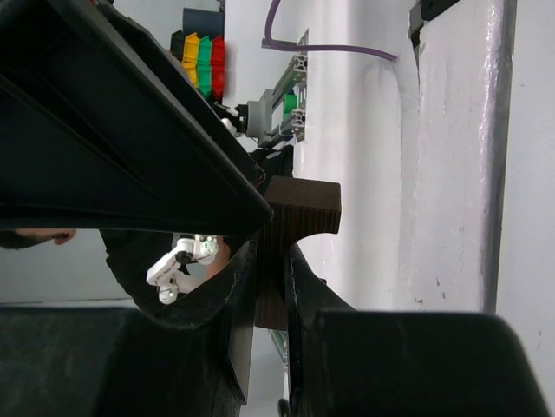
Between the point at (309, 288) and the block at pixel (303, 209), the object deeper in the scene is the block at pixel (303, 209).
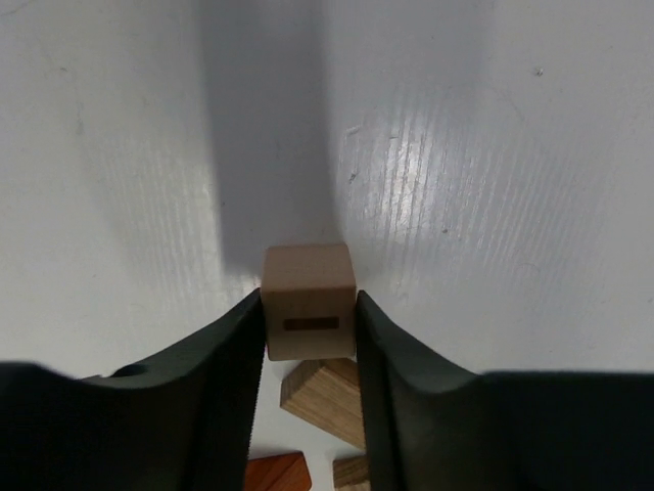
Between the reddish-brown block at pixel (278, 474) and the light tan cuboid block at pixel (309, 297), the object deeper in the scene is the reddish-brown block.
